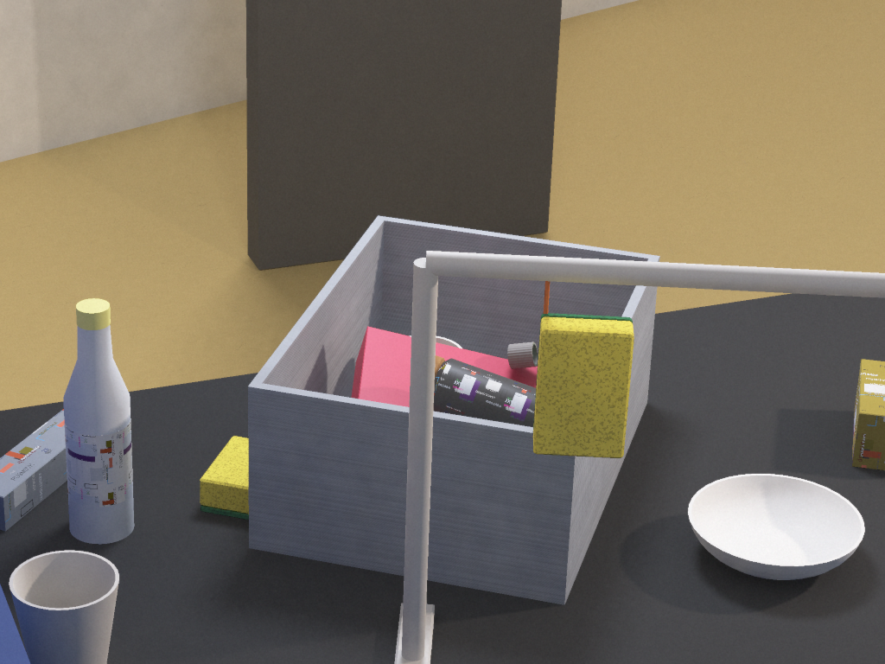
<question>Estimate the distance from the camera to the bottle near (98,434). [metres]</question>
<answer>2.0 m</answer>
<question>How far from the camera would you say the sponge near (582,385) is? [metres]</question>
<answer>1.7 m</answer>
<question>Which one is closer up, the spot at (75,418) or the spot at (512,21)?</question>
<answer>the spot at (75,418)</answer>
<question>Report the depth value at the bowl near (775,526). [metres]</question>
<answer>2.1 m</answer>
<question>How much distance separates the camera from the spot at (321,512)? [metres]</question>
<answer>2.0 m</answer>
